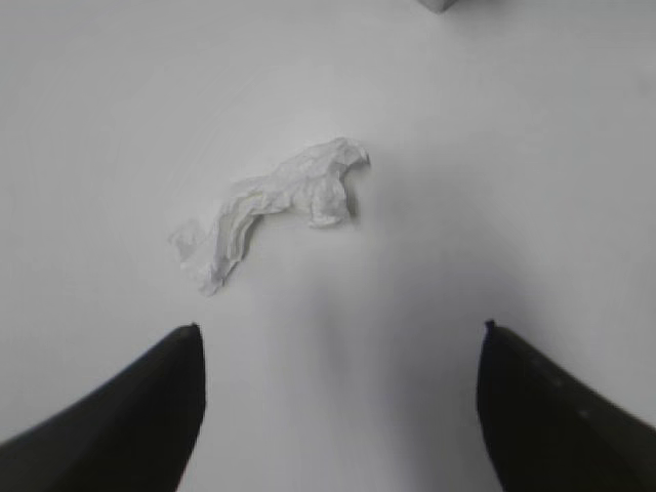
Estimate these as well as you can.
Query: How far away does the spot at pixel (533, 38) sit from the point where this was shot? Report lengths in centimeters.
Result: It's about 24.7 cm away.
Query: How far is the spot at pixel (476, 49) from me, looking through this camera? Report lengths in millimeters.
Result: The spot at pixel (476, 49) sits about 249 mm away.
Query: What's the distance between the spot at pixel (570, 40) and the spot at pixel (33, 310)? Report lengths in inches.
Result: Roughly 12.1 in.
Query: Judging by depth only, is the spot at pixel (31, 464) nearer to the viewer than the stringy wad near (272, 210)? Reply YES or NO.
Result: YES.
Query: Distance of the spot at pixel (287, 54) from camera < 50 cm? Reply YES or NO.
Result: YES.
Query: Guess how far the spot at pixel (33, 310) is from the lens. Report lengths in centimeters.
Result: I'd say 27.2 cm.
